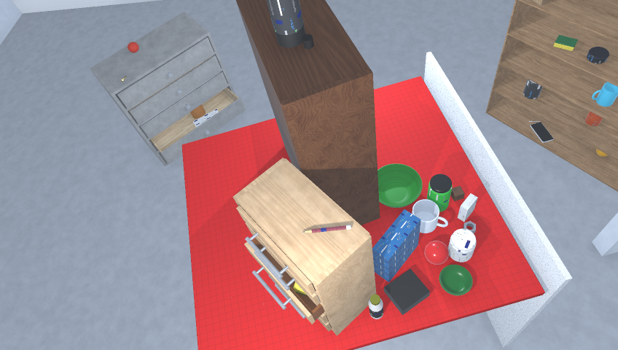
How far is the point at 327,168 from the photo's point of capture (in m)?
1.25

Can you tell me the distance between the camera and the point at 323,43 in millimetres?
1096

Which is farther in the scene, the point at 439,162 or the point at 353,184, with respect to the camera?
the point at 439,162

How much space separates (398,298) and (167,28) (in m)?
2.09

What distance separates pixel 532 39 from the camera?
7.137ft

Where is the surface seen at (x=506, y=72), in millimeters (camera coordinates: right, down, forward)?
(1151, -598, 2531)

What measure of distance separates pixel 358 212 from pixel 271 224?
0.47 m

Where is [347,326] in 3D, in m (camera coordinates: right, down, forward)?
(0.124, 0.489, 1.403)

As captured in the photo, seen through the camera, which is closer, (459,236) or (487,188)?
(459,236)

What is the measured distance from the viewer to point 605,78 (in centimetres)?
196.7

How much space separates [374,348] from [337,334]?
0.78m

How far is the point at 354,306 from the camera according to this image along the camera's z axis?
1.33 m

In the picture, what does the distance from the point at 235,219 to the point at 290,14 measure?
89.7 cm

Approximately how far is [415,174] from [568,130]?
1235 millimetres

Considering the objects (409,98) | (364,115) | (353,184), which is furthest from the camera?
(409,98)

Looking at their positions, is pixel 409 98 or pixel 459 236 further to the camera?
pixel 409 98

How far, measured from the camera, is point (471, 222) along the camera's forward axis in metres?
1.51

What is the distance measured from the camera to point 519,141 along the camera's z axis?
257.4cm

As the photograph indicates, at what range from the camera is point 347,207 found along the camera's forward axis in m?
1.46

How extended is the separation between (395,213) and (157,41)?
5.852ft

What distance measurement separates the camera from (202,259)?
5.315 feet

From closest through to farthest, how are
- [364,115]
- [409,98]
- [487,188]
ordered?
[364,115], [487,188], [409,98]

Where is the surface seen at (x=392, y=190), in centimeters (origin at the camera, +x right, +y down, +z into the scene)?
(31.8, 6.0, 165.0)
